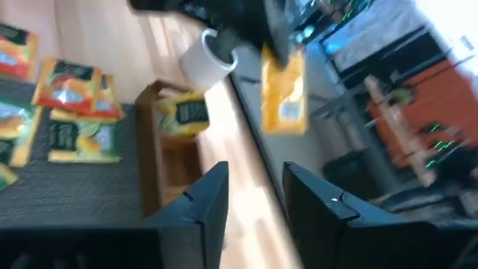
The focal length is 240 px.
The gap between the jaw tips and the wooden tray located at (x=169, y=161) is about 287mm.
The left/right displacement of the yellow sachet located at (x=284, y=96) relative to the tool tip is 25mm right.
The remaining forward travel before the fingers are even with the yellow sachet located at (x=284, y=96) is 85mm.
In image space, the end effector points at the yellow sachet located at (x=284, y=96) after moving up.
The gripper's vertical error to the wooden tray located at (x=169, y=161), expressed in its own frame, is 115mm down.
